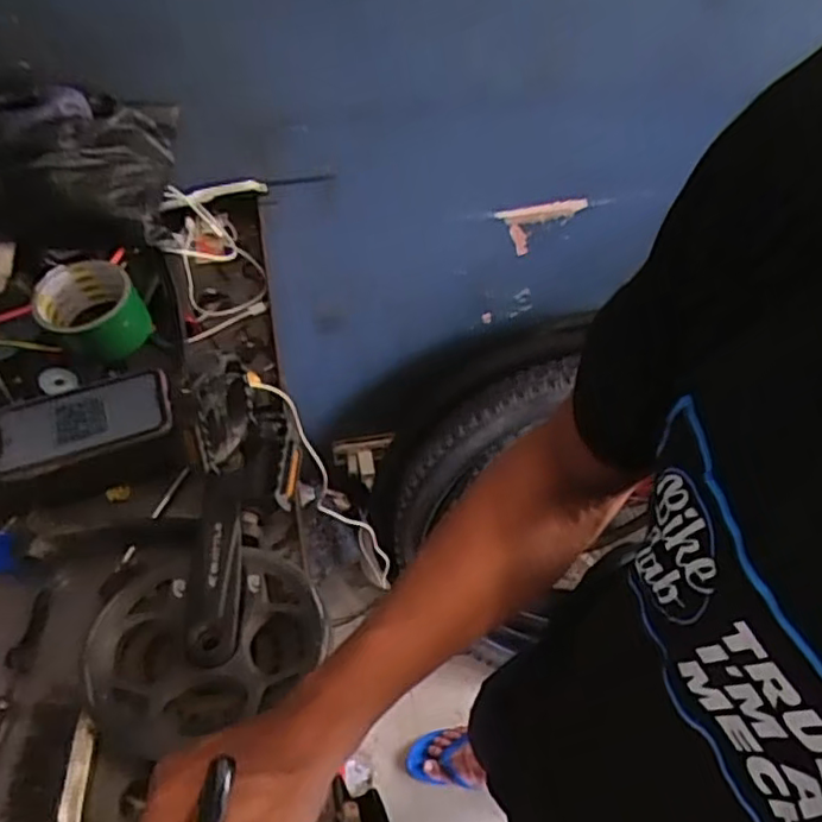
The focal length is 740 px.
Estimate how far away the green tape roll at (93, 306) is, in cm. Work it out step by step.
Endpoints: (31, 313), (149, 313)
Real size ≈ 11.1 cm
Size in pixels = 149 - 31 = 118 px
Distance from the camera = focal length · real size / size in pixels = 740 · 11.1 / 118 = 69.6 cm
